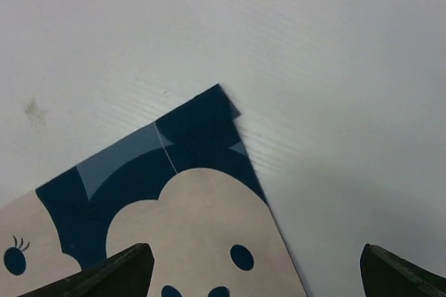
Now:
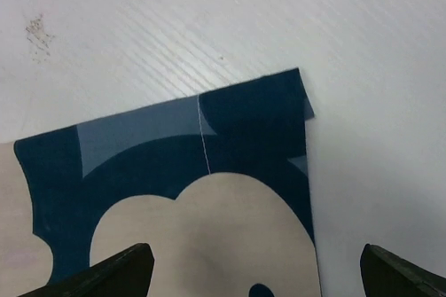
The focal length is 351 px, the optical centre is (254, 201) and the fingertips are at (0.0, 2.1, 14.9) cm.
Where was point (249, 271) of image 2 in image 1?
[226, 237]
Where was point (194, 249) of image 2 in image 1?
[182, 232]
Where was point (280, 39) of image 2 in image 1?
[201, 67]
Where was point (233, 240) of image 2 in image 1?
[208, 217]
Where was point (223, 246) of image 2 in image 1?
[202, 223]
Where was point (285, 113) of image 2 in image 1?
[217, 116]
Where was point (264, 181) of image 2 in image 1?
[217, 168]
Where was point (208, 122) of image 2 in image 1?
[165, 137]
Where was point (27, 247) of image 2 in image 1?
[60, 264]
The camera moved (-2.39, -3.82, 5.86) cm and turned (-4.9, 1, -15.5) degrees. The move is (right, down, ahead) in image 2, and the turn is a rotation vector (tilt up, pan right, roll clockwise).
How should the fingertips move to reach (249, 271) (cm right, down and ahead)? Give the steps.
In image 1: (226, 237)
Lens distortion: small
With the camera's turn undone = (226, 237) rotated by (4.9, -1, 15.5) degrees = (215, 198)
Shift in y = 198 - 271 = -73 px
Pixels from centre = 198 - 201 = -3 px
Depth = (focal length · move down - pixels from centre · move ahead) / shift = (351 · (-3.82) - (-3) · 5.86) / (-73) = (-1340.82 - (-17.58)) / (-73) = -1323.24 / (-73) = 18.1 cm
Right of the camera = (x - centre x) · depth / focal length = (249 - 254) · 18.1 / 351 = -0.3 cm
Down from the camera = (y - centre y) · depth / focal length = (271 - 201) · 18.1 / 351 = 3.6 cm
Offset = (right, down, depth) - fingertips = (-0.3, 3.6, 18.1) - (0.0, 2.1, 14.9) = (-0.3, 1.5, 3.2) cm
Would the fingertips close on that exact spot? no
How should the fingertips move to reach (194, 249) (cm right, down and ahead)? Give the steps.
In image 1: (182, 232)
Lens distortion: small
With the camera's turn undone = (182, 232) rotated by (4.9, -1, 15.5) degrees = (174, 181)
Shift in y = 181 - 249 = -68 px
Pixels from centre = 181 - 201 = -20 px
Depth = (focal length · move down - pixels from centre · move ahead) / shift = (351 · (-3.82) - (-20) · 5.86) / (-68) = (-1340.82 - (-117.2)) / (-68) = -1223.62 / (-68) = 18.0 cm
Right of the camera = (x - centre x) · depth / focal length = (194 - 254) · 18.0 / 351 = -3.1 cm
Down from the camera = (y - centre y) · depth / focal length = (249 - 201) · 18.0 / 351 = 2.5 cm
Offset = (right, down, depth) - fingertips = (-3.1, 2.5, 18.0) - (0.0, 2.1, 14.9) = (-3.1, 0.4, 3.1) cm
Would the fingertips close on that exact spot? no
